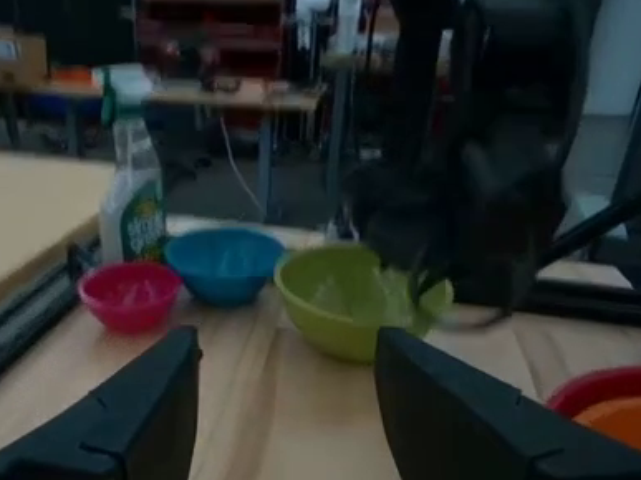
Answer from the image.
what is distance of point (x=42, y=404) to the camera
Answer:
47.5 cm
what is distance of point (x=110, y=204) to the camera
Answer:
63.5 cm
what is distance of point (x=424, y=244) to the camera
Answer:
42.7 cm
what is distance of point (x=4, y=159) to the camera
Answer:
105.0 cm
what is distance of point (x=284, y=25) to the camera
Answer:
358.9 cm
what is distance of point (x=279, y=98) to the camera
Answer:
286.0 cm
